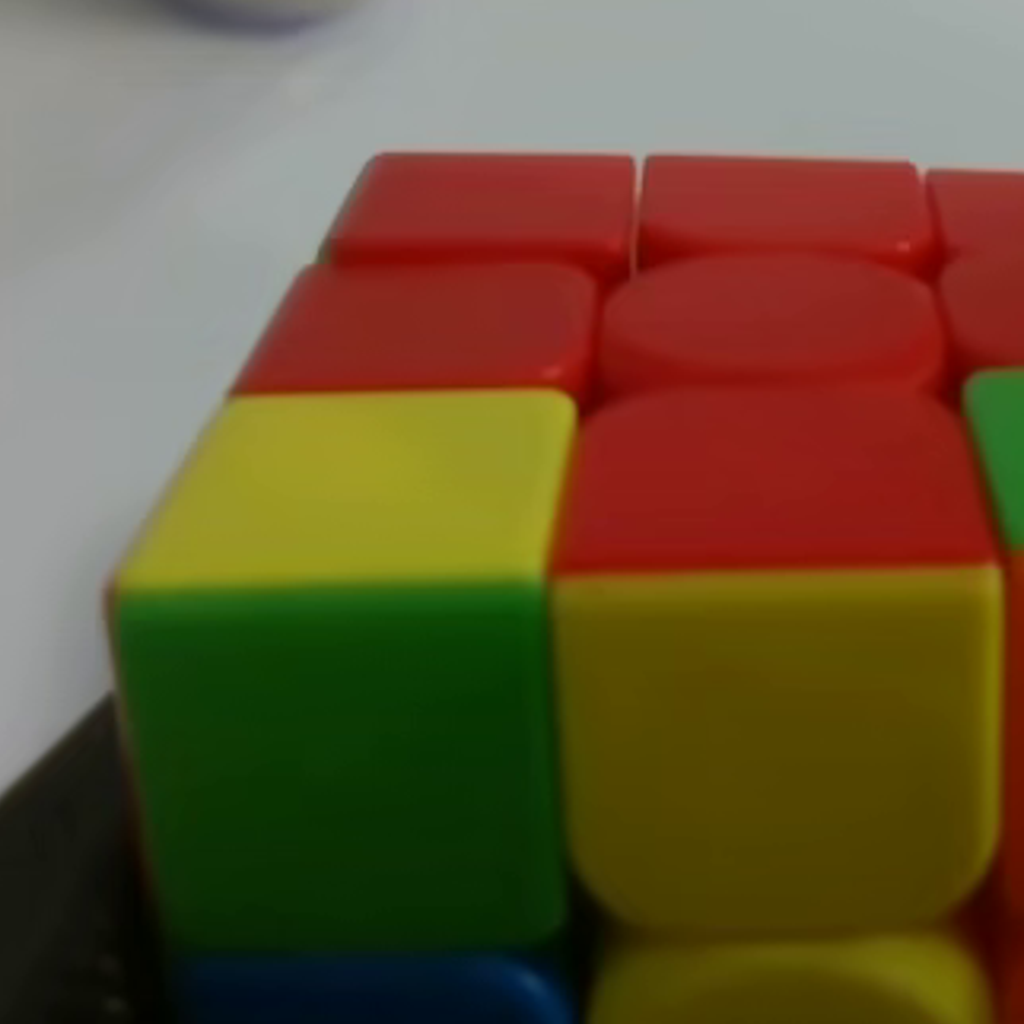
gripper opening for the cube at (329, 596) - 17 millimetres.
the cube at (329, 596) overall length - 25 millimetres.
